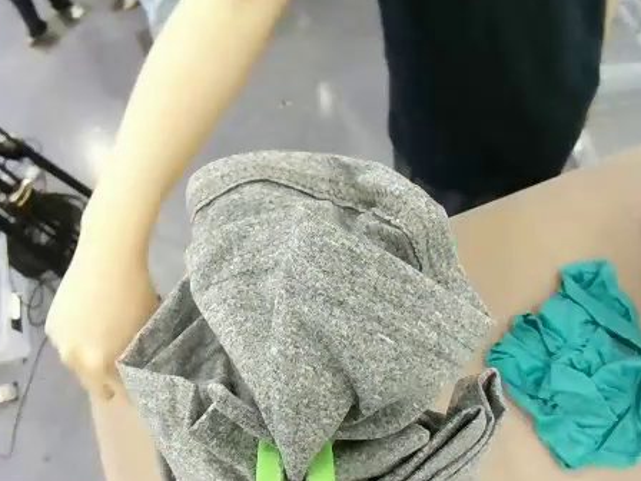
nearer the camera? the point at (2, 37) or the point at (501, 136)
A) the point at (2, 37)
B) the point at (501, 136)
B
nearer the camera? the point at (591, 123) or the point at (22, 236)
A) the point at (22, 236)
B) the point at (591, 123)
A
nearer the camera? the point at (243, 17) or the point at (607, 142)
A) the point at (607, 142)
B) the point at (243, 17)
B
